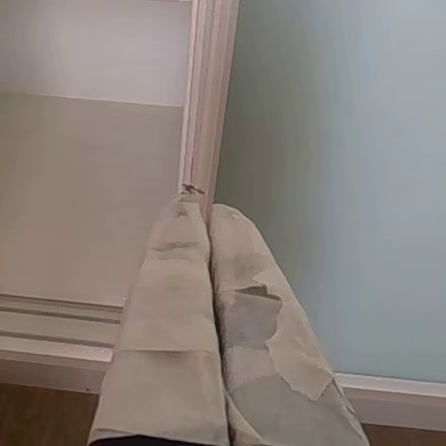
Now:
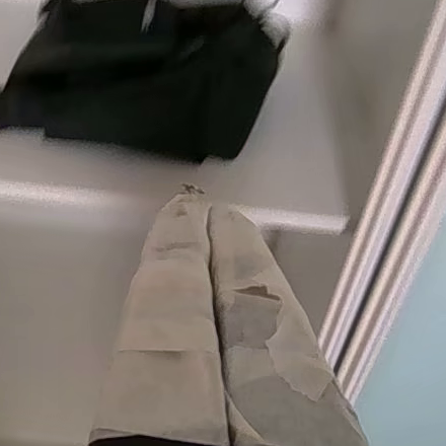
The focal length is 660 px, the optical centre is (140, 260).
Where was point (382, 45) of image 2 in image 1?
out of view
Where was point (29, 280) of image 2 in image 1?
out of view
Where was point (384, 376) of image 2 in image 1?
[243, 153]
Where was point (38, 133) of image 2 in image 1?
out of view
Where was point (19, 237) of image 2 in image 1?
out of view
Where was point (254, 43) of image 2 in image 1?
out of view
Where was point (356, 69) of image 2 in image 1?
out of view
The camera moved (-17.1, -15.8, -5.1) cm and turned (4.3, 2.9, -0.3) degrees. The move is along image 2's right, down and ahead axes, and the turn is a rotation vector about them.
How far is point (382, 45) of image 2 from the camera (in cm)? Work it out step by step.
In image 1: out of view, so can't triangulate
Depth ≈ 72.7 cm
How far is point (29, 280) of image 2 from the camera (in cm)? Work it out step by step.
In image 1: out of view, so can't triangulate
Depth ≈ 116.1 cm
